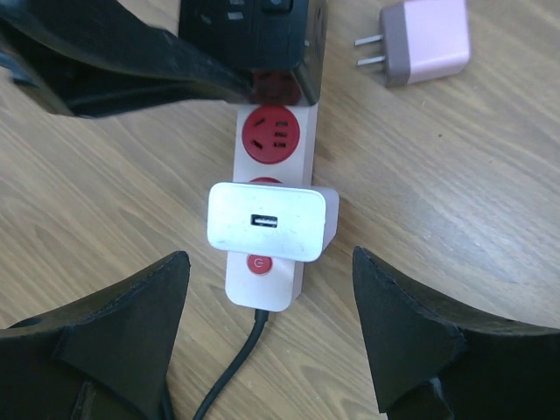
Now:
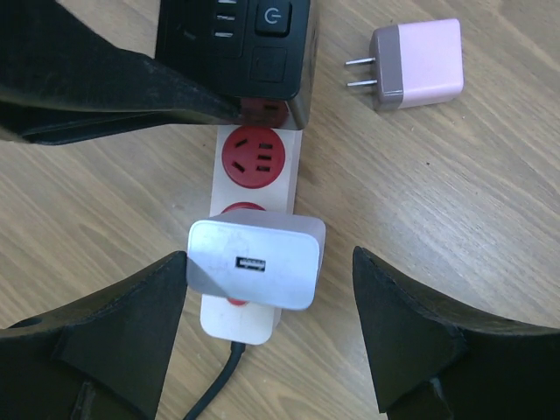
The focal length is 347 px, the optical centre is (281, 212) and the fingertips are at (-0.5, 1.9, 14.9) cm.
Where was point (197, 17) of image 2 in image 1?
[212, 3]
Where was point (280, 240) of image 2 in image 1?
[291, 197]
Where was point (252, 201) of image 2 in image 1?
[270, 176]
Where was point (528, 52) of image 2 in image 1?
[538, 19]
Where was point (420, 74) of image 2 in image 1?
[427, 47]
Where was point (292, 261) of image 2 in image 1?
[302, 216]
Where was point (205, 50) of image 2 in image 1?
[219, 30]
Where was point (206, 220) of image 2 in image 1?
[223, 183]
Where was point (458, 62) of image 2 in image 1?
[464, 32]
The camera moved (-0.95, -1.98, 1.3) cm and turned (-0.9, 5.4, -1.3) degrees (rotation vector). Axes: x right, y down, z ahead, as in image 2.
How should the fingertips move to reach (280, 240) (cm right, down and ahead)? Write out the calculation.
Match in image 1: (291, 197)
Lens distortion: small
Without the rotation = (291, 197) rotated by (0.9, -5.4, 1.3) degrees = (259, 191)
Shift in y = 191 − 240 = -49 px
Pixels from centre = 191 − 212 = -21 px
Depth = (focal length × move down − pixels from centre × move ahead) / shift = (347 × (-1.98) − (-21) × 1.3) / (-49) = (-687.06 − (-27.3)) / (-49) = -659.76 / (-49) = 13.5 cm
Right of the camera = (x − centre x) × depth / focal length = (280 − 281) × 13.5 / 347 = 0.0 cm
Down from the camera = (y − centre y) × depth / focal length = (240 − 212) × 13.5 / 347 = 1.1 cm
From the fingertips = (right, down, depth) − fingertips = (0.0, 1.1, 13.5) − (-0.5, 1.9, 14.9) = (0.5, -0.8, -1.4) cm
Would closing now pinch that exact spot? maybe
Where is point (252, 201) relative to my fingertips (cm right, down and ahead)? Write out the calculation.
Match in image 1: (270, 176)
Lens distortion: small
Without the rotation = (270, 176) rotated by (0.9, -5.4, 1.3) degrees = (238, 170)
Shift in y = 170 − 201 = -31 px
Pixels from centre = 170 − 212 = -42 px
Depth = (focal length × move down − pixels from centre × move ahead) / shift = (347 × (-1.98) − (-42) × 1.3) / (-31) = (-687.06 − (-54.6)) / (-31) = -632.46 / (-31) = 20.4 cm
Right of the camera = (x − centre x) × depth / focal length = (252 − 281) × 20.4 / 347 = -1.7 cm
Down from the camera = (y − centre y) × depth / focal length = (201 − 212) × 20.4 / 347 = -0.6 cm
From the fingertips = (right, down, depth) − fingertips = (-1.7, -0.6, 20.4) − (-0.5, 1.9, 14.9) = (-1.2, -2.5, 5.5) cm
Would closing now pinch that exact spot? no
